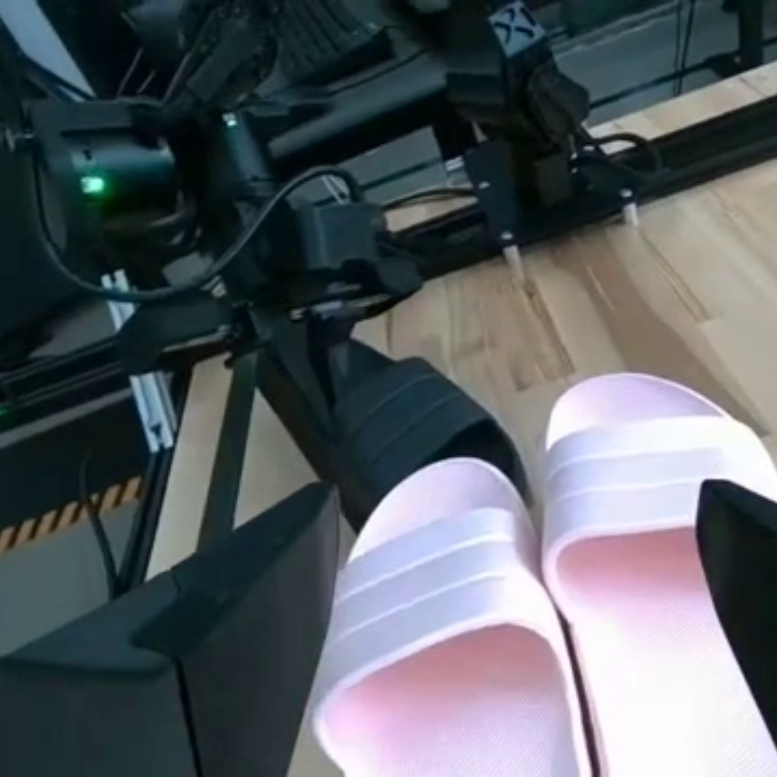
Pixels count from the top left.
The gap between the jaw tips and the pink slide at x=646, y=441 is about 18.8 cm.
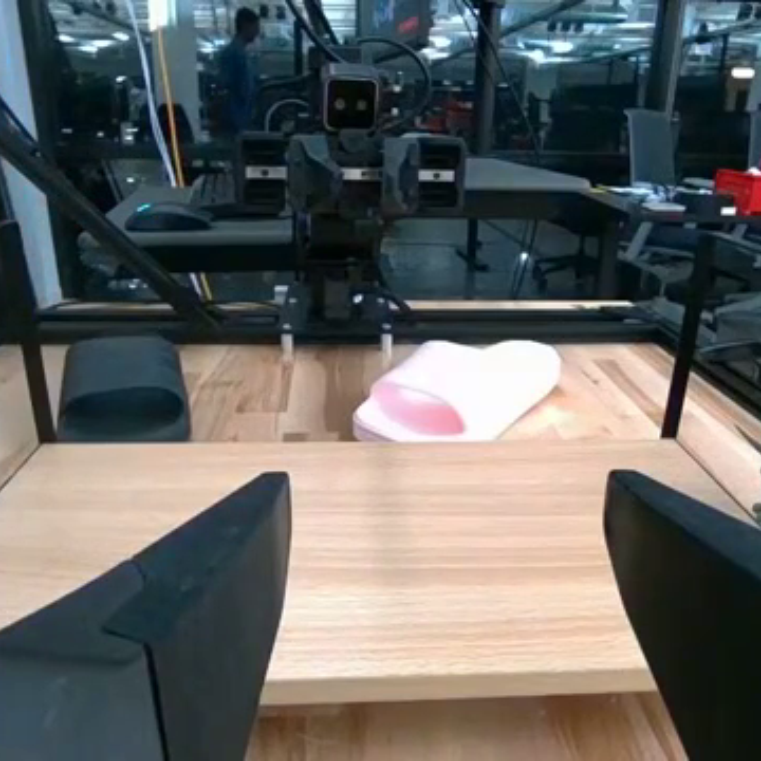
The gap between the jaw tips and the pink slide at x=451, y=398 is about 40.1 cm.
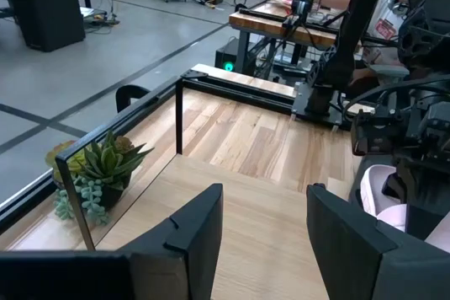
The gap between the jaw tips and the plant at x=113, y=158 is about 30.0 cm.
